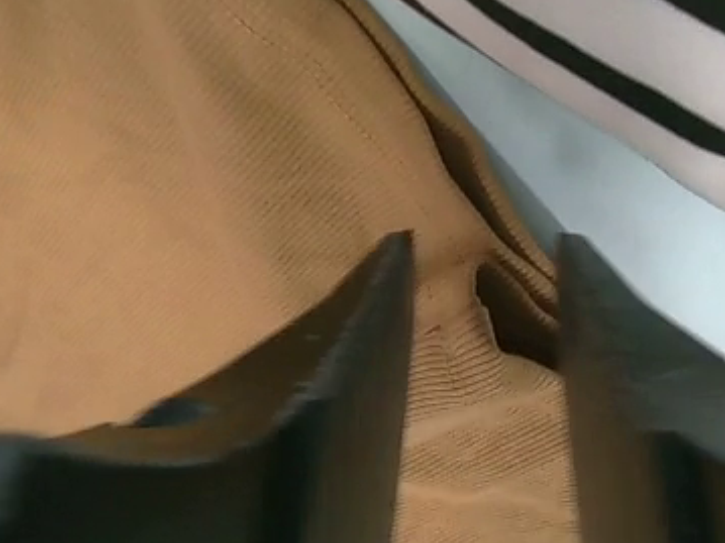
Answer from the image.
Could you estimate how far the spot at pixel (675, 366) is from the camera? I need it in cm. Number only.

8.8

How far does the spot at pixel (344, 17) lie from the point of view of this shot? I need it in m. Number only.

0.161

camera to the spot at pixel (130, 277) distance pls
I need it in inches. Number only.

8.3

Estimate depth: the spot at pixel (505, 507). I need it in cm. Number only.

22.0

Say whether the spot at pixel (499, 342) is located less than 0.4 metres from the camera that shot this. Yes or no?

Yes.

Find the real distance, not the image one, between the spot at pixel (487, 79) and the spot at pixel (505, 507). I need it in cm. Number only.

11.9

